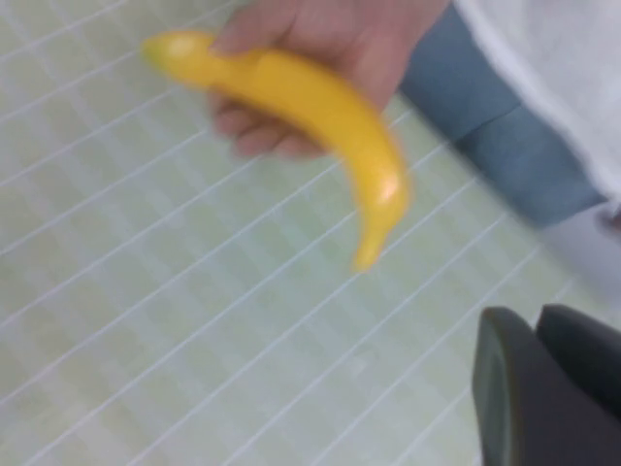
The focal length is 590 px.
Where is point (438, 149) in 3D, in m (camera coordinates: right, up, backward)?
(0.134, 0.099, -0.613)

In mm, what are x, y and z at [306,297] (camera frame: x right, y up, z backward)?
(-2, -46, -522)

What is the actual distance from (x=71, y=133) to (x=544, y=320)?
20.06 inches

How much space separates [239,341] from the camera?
49.6 centimetres

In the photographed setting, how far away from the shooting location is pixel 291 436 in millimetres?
477

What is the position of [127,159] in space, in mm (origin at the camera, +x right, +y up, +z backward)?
(-163, 78, -533)

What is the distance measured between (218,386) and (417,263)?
0.218m

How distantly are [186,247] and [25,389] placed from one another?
166 mm

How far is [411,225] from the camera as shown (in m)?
0.574

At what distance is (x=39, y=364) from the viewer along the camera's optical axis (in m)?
0.458

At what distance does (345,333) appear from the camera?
1.699 ft

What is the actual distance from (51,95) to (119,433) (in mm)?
308

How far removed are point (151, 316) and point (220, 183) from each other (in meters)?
0.137

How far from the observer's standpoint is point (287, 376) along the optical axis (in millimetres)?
492

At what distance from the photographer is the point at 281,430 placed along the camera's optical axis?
1.566ft

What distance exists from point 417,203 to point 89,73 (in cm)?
33.7

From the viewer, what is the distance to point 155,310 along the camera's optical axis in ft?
1.610

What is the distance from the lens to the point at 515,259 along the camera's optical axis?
23.07 inches
